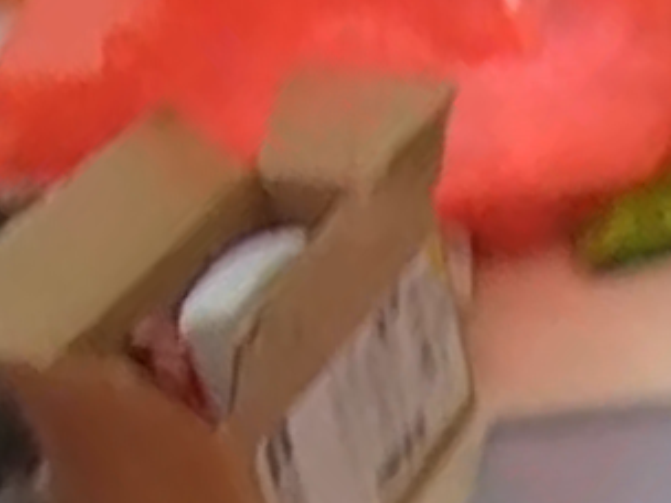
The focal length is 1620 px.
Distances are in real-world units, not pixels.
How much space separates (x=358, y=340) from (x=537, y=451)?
99 millimetres

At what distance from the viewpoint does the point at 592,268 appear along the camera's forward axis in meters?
0.726

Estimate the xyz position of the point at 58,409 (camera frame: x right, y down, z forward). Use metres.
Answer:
(-0.090, 0.051, 0.544)

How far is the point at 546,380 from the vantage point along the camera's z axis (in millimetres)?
666

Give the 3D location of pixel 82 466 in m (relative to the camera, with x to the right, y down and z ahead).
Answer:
(-0.086, 0.073, 0.571)

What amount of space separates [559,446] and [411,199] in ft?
0.397

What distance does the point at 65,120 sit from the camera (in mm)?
744

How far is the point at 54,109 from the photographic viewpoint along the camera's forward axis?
29.15 inches

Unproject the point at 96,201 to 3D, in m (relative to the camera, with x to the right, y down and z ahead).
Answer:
(-0.089, -0.019, 0.617)

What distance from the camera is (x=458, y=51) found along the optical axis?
739mm

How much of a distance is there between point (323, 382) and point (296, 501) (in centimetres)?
4.1

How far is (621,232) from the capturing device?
28.82 inches

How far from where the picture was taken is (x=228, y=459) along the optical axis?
0.516 meters

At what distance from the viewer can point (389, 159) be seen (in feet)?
1.837

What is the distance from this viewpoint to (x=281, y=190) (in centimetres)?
66.6

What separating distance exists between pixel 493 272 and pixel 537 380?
0.249ft
